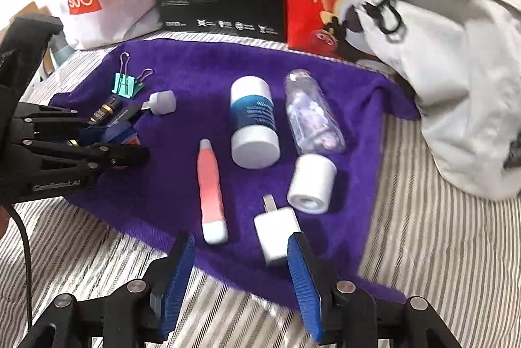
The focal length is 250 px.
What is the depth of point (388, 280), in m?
0.148
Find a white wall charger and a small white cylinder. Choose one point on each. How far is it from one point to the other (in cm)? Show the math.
White wall charger: at (275, 233), depth: about 14.7 cm
Small white cylinder: at (310, 183), depth: about 16.1 cm
Difference across the image: about 3.8 cm
Depth difference = 16.1 - 14.7 = 1.4 cm
Total distance = sqrt(difference across the image^2 + depth difference^2) = sqrt(3.8^2 + 1.4^2) = 4.0 cm
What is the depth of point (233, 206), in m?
0.188
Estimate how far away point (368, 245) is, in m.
0.164
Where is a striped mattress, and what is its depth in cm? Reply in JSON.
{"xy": [257, 346], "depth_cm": 13.7}
